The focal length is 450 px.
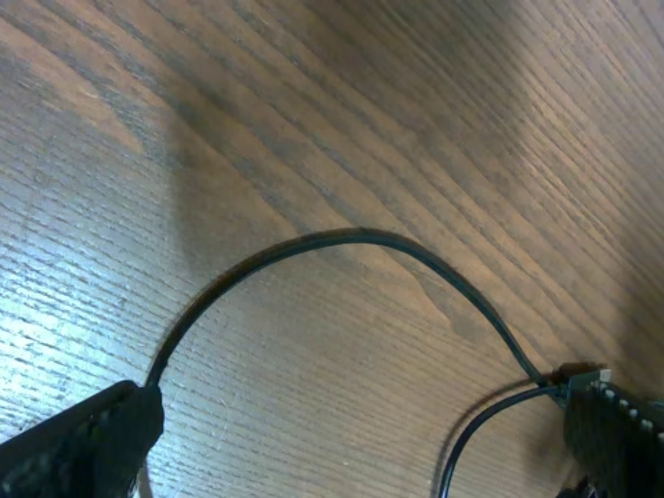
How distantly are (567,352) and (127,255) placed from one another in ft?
0.78

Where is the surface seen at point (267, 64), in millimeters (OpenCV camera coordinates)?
(-25, -73, 181)

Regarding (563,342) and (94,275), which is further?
(563,342)

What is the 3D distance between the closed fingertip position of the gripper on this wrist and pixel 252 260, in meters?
0.11

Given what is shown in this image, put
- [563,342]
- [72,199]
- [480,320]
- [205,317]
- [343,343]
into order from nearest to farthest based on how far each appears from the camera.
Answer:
[72,199] < [205,317] < [343,343] < [480,320] < [563,342]

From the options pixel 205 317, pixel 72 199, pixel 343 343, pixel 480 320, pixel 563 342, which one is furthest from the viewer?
pixel 563 342

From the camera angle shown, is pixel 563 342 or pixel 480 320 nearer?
pixel 480 320

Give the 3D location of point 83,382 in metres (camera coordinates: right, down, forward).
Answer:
(-0.097, 0.052, 0.182)

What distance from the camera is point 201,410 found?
0.648 feet

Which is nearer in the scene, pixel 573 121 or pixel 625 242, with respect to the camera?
pixel 573 121

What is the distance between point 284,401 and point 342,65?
0.15 meters

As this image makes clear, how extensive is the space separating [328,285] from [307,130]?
68 mm

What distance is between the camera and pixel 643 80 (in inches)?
9.36

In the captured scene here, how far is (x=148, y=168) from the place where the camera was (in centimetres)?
17.5

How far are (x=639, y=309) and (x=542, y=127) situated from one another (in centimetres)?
13.9

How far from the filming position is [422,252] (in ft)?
0.71

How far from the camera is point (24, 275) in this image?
17.0 cm

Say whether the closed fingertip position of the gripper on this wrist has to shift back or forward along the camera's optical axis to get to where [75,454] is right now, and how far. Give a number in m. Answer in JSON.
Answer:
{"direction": "back", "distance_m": 0.019}

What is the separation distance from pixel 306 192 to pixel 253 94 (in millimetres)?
44

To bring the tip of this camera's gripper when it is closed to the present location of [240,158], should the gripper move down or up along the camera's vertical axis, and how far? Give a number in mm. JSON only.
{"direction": "up", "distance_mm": 70}

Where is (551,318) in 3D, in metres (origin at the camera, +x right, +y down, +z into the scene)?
(0.125, 0.040, 0.247)

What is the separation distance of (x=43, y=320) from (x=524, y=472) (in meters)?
0.26

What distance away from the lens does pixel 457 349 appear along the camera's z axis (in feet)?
0.76

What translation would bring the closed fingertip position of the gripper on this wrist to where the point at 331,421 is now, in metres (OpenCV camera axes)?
(-0.007, 0.049, 0.122)

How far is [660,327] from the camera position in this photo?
0.28 metres

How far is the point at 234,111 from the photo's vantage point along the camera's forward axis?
0.18 m

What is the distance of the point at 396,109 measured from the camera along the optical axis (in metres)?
0.20
